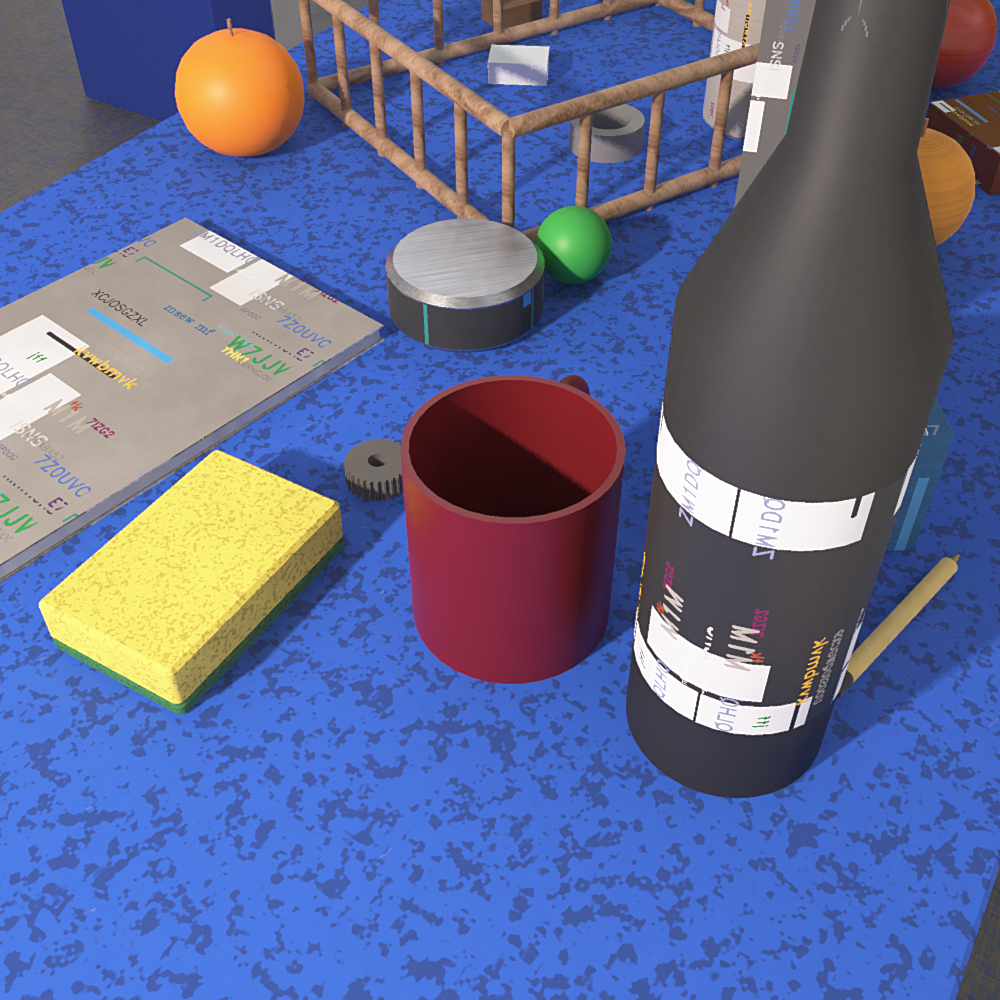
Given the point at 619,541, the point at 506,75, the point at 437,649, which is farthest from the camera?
the point at 506,75

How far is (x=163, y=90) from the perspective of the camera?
2512 mm

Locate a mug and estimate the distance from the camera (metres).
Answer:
[517, 567], 0.419 metres

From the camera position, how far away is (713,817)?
42.3 cm

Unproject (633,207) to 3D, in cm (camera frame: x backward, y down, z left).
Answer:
(-71.5, -17.8, -8.1)

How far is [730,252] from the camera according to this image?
12.05 inches

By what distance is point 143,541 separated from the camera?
0.484 metres

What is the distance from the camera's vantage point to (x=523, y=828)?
1.378 feet

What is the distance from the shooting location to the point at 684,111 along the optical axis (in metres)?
0.825

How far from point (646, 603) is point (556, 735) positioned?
0.259ft

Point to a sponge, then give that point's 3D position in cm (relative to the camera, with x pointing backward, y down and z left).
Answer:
(194, 579), at (-46.9, 3.2, 12.2)

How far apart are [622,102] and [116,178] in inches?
13.00

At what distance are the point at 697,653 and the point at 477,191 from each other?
0.444 meters

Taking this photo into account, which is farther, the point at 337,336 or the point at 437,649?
the point at 337,336

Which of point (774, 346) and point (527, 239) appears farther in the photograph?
point (527, 239)

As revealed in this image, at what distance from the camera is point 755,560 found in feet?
1.128

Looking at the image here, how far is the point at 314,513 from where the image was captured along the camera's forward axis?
496 mm

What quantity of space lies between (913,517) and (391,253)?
302mm

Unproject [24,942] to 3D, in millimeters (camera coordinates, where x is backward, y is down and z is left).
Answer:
(-389, 147, 158)
